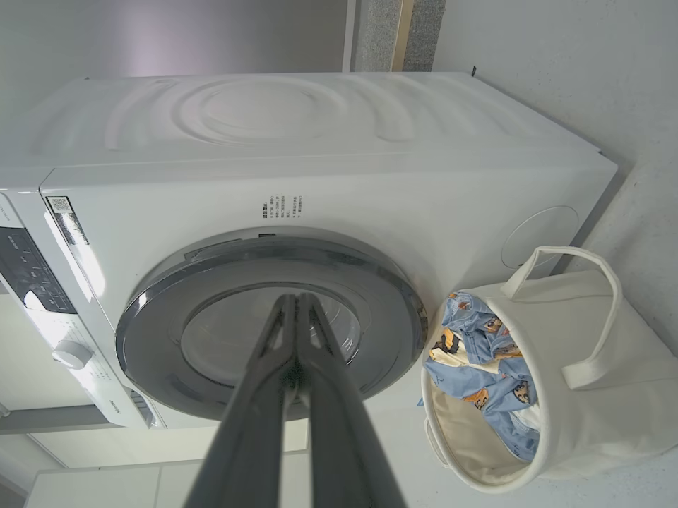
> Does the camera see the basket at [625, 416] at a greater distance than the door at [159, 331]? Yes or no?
no
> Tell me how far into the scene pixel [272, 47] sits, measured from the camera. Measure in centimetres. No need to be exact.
It's about 113 centimetres away.
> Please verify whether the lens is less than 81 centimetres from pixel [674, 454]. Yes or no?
yes
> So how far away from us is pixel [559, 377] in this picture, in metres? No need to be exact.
Roughly 0.38 metres from the viewpoint.
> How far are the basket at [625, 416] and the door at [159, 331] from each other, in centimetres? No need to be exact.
Straight line: 58 centimetres.
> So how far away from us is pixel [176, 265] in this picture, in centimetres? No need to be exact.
I'd estimate 42 centimetres.
